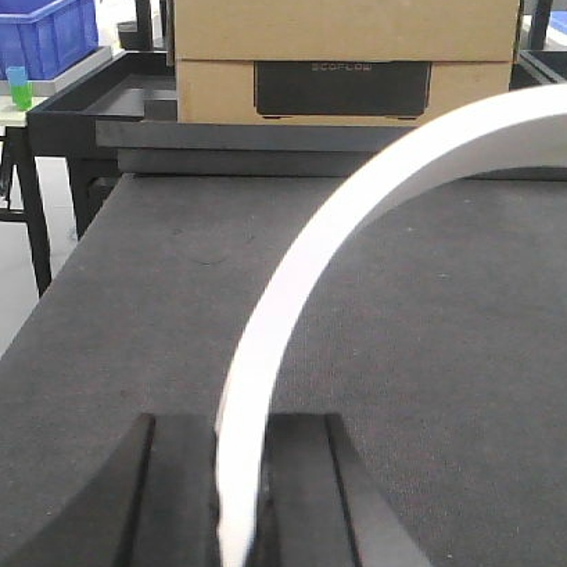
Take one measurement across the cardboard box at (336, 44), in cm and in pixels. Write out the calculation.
Real span ≈ 45.2 cm
Edges: (176, 44), (516, 44)
Apparent span = 516 - 176 = 340 px
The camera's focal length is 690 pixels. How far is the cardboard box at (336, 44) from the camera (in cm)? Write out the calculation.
Distance = focal length × real span / apparent span = 690 × 45.2 / 340 = 91.7 cm
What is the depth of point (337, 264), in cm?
77.4
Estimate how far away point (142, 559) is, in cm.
7.6
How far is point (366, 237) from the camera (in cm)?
81.0
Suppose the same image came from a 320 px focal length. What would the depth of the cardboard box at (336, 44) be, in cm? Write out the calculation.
Distance = focal length × real span / apparent span = 320 × 45.2 / 340 = 42.5 cm
